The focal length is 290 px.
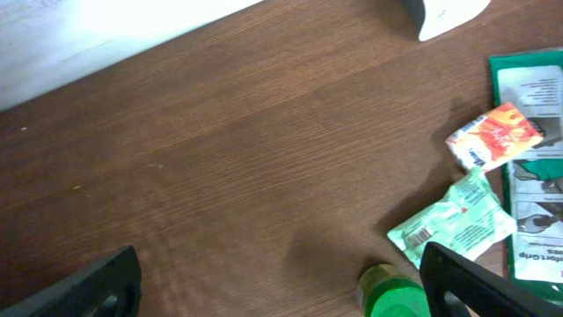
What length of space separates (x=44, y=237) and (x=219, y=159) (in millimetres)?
277

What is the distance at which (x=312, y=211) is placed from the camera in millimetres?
362

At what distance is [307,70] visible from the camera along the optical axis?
0.384 meters

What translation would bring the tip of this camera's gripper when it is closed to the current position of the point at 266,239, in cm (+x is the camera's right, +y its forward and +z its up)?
(-2.0, 27.0, -6.7)

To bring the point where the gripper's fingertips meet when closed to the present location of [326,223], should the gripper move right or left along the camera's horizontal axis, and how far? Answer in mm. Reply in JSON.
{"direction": "right", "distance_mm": 56}

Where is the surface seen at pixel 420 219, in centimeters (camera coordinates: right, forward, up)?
(15.9, 32.6, -6.9)

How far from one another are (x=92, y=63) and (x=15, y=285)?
13.02 inches

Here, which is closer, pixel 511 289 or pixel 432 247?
pixel 511 289

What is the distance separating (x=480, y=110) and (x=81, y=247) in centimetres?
55.8

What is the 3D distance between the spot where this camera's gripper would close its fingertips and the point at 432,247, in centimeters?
4.9

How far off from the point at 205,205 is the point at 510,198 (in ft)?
1.212

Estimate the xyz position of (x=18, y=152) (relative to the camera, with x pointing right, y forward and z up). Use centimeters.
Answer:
(-39.6, 42.3, 1.1)

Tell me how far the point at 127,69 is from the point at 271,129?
235 mm

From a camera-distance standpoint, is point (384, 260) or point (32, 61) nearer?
point (384, 260)

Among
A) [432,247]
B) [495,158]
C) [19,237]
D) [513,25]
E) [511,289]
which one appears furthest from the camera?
[19,237]

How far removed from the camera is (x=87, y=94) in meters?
0.421

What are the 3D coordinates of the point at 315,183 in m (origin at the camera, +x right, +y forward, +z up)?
(0.042, 0.366, -0.030)

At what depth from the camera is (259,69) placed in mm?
393

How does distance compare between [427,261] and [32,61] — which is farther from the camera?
[32,61]

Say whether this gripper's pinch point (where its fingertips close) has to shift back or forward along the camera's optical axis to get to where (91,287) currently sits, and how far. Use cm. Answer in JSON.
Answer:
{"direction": "back", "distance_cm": 2.3}

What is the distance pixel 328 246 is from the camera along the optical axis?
0.355 m

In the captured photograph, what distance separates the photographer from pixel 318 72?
0.382 metres

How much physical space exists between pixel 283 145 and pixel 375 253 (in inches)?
6.90

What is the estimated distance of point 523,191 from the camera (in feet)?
1.056

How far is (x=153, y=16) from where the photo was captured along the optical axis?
37.0cm

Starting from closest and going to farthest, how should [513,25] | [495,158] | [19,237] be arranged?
[495,158], [513,25], [19,237]

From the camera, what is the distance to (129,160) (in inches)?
15.75
